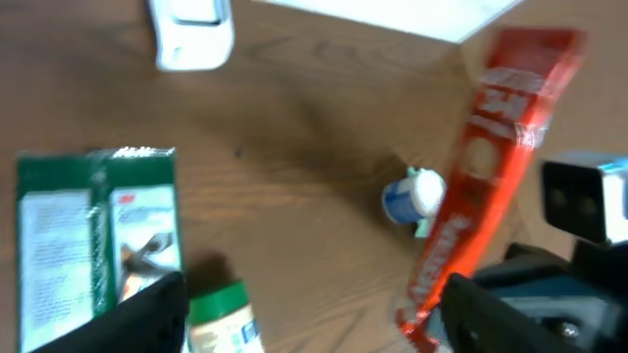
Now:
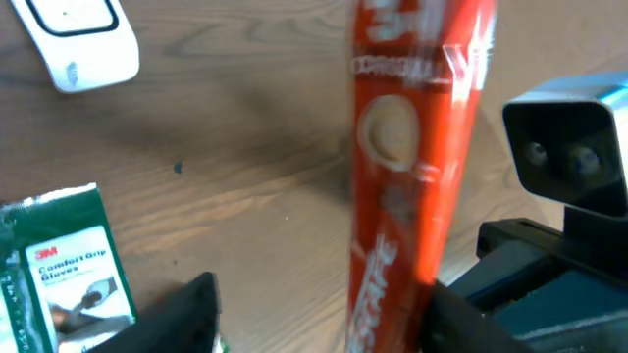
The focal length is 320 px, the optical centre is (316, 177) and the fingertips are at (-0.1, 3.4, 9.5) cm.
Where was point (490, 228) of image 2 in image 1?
[514, 247]
